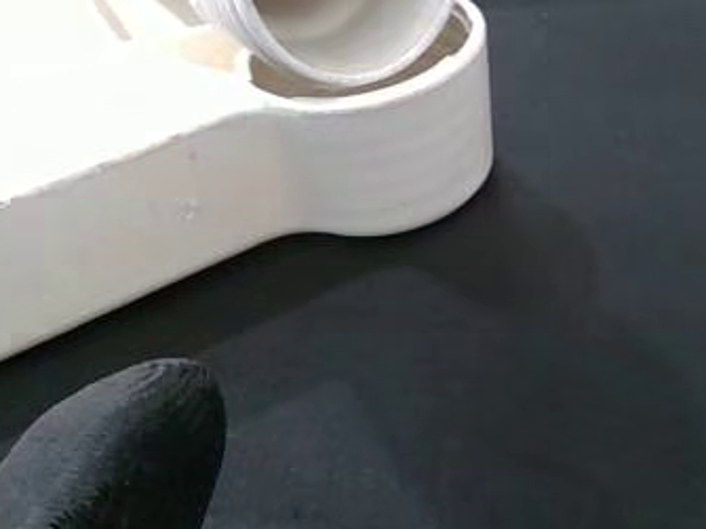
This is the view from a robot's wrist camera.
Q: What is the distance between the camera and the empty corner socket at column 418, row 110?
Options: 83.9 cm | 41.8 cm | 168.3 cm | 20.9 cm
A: 20.9 cm
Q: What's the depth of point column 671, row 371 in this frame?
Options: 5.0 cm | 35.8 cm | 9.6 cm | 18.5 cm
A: 18.5 cm
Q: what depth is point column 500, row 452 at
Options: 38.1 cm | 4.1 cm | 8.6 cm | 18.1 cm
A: 18.1 cm
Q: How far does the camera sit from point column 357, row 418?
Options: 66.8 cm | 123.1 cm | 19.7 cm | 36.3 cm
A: 19.7 cm
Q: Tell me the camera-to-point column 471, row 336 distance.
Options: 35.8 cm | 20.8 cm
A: 20.8 cm
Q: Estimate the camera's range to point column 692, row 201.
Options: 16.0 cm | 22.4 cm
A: 22.4 cm
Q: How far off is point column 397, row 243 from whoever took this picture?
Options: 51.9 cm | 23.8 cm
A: 23.8 cm
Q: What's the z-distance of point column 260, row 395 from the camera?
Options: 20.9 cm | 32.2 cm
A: 20.9 cm
